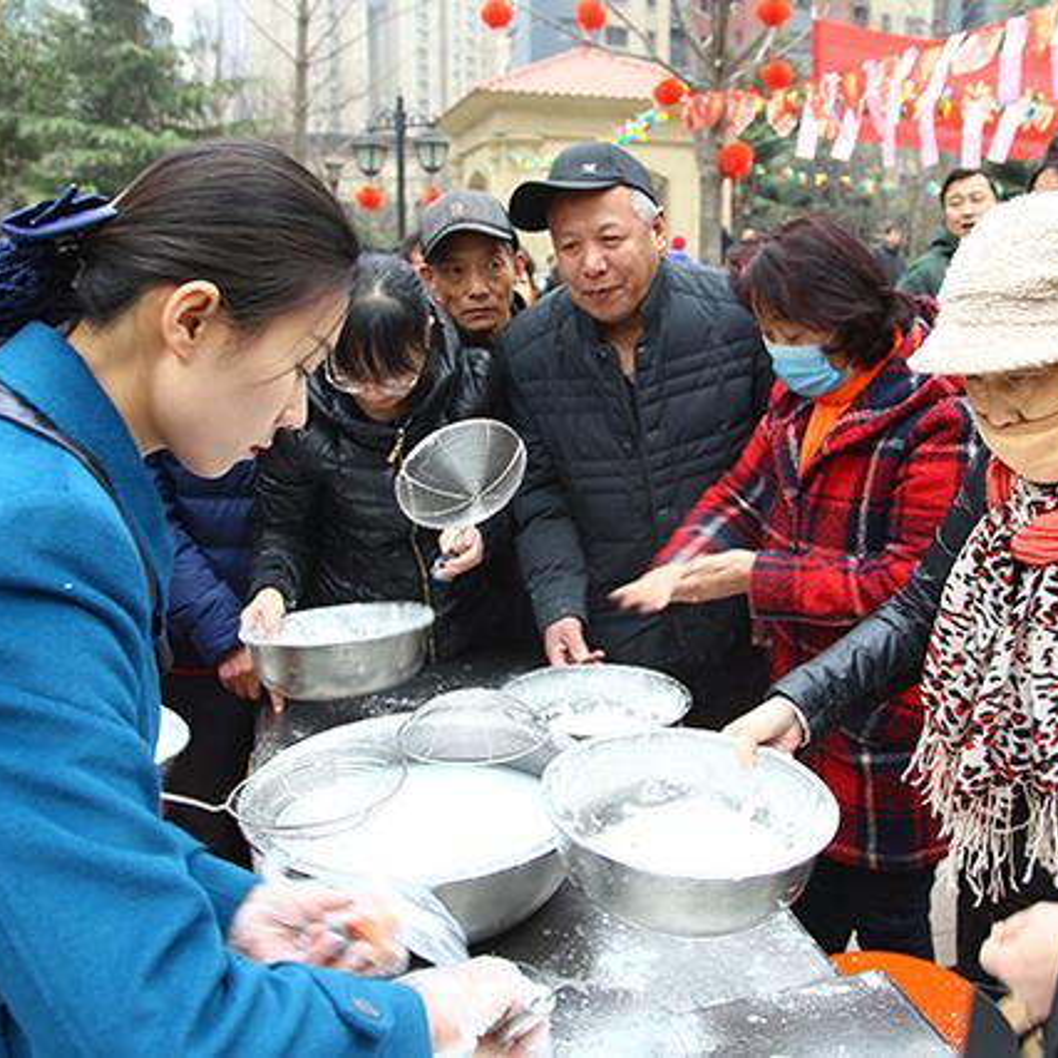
Is the stainless steel bowl at (x=458, y=887) at less than 6 ft from the camera? Return a boolean.
True
What distance is the patterned scarf at (x=1039, y=644) from the camera at?
Looks like 5.0 ft.
the depth at the beige fur hat at (x=1051, y=286)?
I'd say 4.6 ft.
What's the z-distance of the surface at (x=825, y=274) from the camera?
Somewhere near 6.5 ft.
Which is further into the scene, the metal strainer at (x=311, y=791) or the surface at (x=80, y=773)?
The farther one is the metal strainer at (x=311, y=791).
What distance is the surface at (x=18, y=517) from the camera at?
Its depth is about 3.2 ft.
